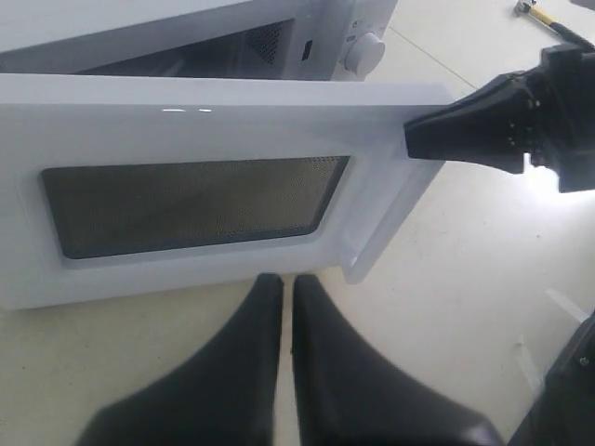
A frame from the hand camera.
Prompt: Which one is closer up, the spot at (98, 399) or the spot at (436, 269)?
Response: The closer one is the spot at (98, 399).

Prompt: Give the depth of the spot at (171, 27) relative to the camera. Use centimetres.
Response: The camera is 34.7 centimetres from the spot at (171, 27).

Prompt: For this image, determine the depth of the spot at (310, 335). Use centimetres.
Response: About 8.3 centimetres from the camera.

